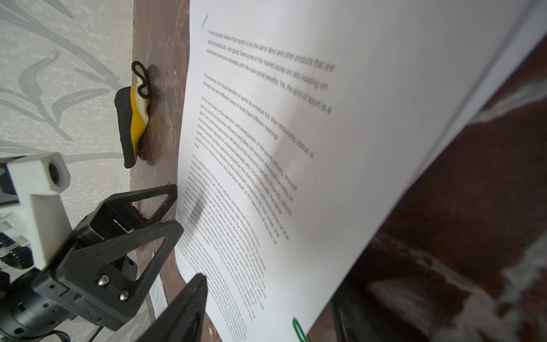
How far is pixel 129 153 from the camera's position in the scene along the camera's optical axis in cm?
40.4

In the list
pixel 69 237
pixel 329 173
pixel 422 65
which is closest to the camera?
pixel 422 65

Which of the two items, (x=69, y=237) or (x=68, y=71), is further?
(x=68, y=71)

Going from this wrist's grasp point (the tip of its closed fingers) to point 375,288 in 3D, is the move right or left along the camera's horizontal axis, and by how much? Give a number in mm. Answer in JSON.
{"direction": "right", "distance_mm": 47}

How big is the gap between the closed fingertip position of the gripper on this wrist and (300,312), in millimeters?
43

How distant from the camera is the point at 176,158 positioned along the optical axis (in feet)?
0.872

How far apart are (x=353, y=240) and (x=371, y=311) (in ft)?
0.086

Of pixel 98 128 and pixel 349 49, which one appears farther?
pixel 98 128

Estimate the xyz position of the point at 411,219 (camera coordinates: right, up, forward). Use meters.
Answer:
(0.054, -0.016, 0.071)

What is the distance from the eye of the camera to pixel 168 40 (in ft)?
0.780

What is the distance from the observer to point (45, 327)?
172mm

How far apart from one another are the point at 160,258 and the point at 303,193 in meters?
0.143

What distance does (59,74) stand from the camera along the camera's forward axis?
1.276 ft

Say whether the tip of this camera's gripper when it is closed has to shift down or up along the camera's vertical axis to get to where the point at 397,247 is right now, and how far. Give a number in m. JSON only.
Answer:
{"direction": "up", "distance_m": 0.023}

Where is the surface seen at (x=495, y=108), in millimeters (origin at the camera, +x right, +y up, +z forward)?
(64, 17, 54)

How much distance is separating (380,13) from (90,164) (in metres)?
0.744

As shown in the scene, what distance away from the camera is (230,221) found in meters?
0.171

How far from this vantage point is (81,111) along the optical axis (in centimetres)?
45.4

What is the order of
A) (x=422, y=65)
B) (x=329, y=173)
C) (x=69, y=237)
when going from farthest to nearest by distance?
(x=69, y=237)
(x=329, y=173)
(x=422, y=65)

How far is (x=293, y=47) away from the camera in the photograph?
0.102 meters

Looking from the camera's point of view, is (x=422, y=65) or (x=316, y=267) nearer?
(x=422, y=65)

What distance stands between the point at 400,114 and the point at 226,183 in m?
0.132

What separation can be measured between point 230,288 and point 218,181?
0.097m

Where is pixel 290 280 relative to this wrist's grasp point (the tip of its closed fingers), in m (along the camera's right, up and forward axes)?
(0.014, -0.013, 0.027)

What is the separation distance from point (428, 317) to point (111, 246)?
0.196 m

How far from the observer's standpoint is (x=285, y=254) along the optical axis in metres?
0.123

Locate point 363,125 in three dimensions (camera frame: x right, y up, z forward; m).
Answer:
(0.040, 0.018, 0.080)
